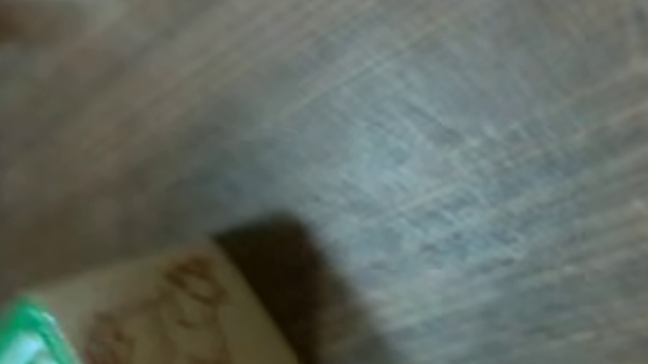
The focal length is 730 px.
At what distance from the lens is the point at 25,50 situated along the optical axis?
134 mm

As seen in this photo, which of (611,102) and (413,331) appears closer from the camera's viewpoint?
(611,102)

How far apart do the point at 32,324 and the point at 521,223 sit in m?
0.061

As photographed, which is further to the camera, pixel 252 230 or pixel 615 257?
pixel 252 230

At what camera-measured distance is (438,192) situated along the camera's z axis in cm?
9.0

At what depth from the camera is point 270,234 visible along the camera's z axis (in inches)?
4.24

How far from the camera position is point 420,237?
9.2cm

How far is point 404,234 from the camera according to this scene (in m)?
0.094

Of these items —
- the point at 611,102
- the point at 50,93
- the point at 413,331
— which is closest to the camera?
the point at 611,102

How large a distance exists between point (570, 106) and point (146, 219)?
0.073m

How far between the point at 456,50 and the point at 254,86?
3.2cm

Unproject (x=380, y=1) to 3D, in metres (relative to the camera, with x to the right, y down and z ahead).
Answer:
(0.007, -0.022, 0.091)

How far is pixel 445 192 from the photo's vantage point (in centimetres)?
8.9

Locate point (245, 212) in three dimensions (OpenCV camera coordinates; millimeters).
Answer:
(-11, 5, 110)

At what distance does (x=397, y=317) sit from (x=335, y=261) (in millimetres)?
12

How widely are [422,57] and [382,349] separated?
1.56 inches

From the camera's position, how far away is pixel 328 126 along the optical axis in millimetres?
98

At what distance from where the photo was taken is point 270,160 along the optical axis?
4.15 inches

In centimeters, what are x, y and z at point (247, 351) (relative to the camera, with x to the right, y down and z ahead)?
(-1.0, 2.4, 10.5)

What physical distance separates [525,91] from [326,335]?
0.046 metres

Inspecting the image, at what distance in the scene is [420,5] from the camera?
0.087 metres

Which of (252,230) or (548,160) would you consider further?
(252,230)

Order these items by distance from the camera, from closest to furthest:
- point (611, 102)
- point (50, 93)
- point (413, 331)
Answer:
point (611, 102) < point (413, 331) < point (50, 93)
